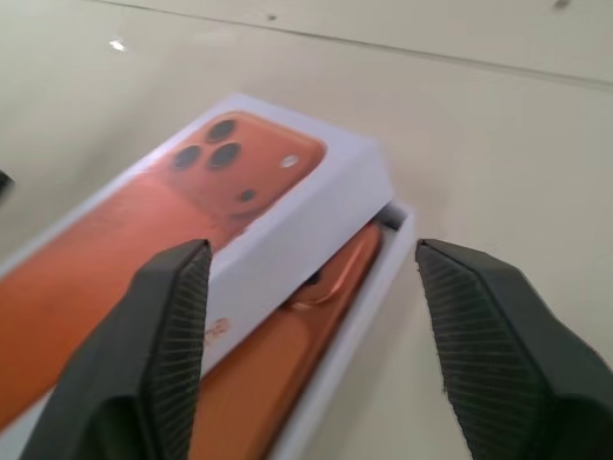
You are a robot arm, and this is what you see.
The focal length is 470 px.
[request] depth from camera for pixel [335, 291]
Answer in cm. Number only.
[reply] 15.7
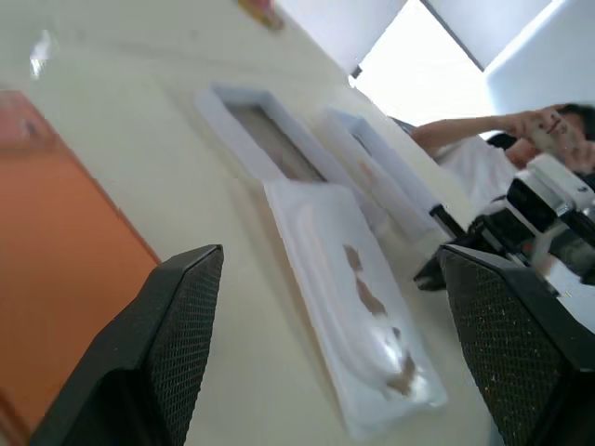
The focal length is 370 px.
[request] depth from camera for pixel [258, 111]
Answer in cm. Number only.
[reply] 37.4
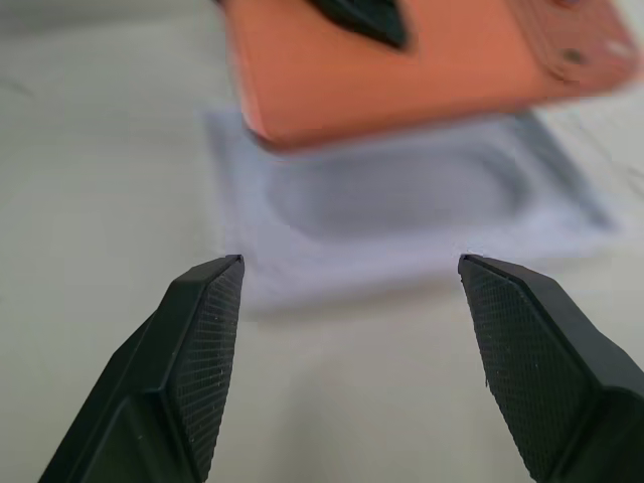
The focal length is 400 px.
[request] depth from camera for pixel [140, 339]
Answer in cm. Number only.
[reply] 6.4
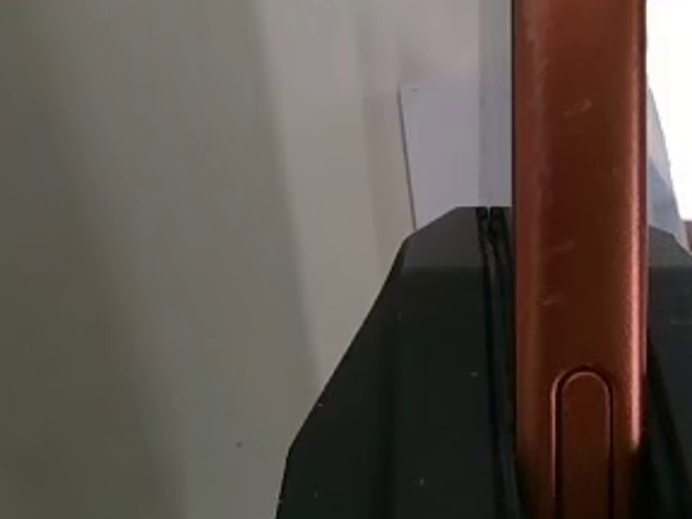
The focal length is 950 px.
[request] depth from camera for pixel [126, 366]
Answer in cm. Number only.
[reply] 12.3
